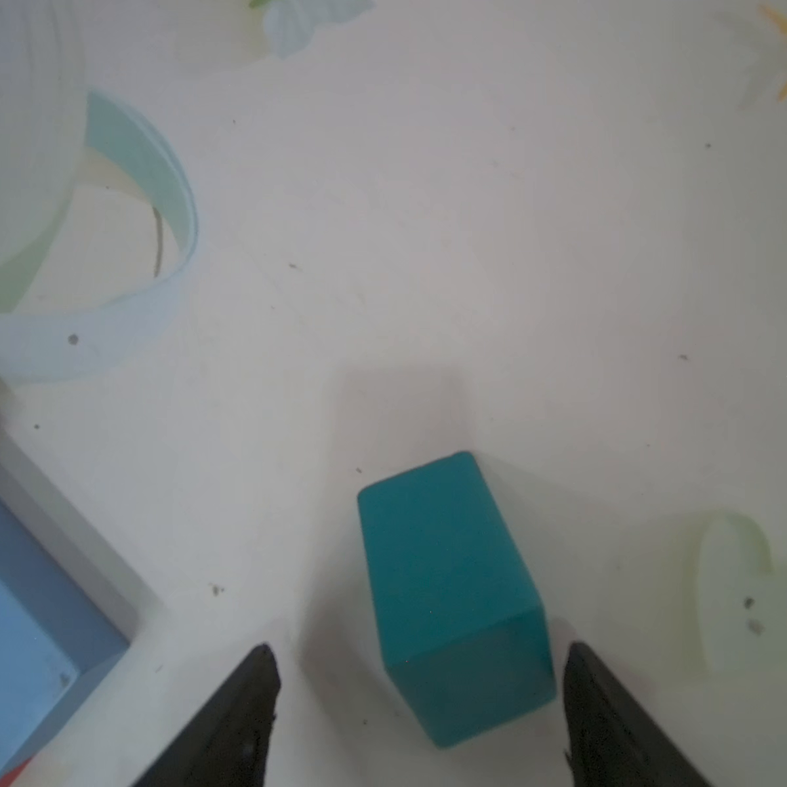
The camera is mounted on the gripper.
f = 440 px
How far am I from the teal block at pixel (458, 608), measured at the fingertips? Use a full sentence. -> The separation between the fingertips and the teal block at pixel (458, 608) measures 23 millimeters.
